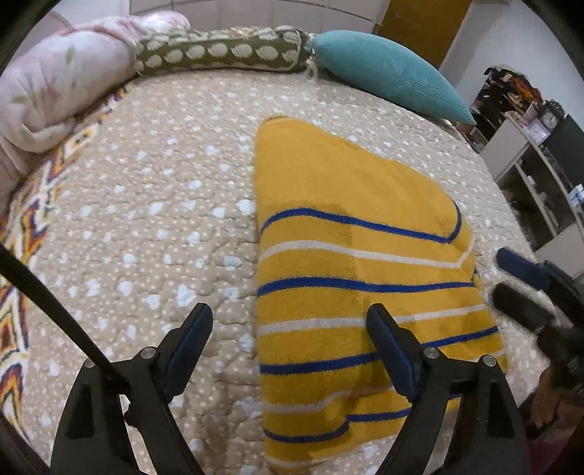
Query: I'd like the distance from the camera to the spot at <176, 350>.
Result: 2.8 in
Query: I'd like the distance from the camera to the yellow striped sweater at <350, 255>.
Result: 5.0 in
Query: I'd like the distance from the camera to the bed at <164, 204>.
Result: 7.7 in
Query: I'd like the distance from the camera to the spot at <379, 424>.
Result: 3.5 in
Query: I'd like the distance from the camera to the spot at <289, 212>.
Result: 5.2 in
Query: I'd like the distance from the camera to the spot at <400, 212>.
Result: 6.2 in
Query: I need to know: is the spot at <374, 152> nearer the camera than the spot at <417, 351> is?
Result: no
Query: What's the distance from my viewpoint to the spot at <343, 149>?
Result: 7.4 in
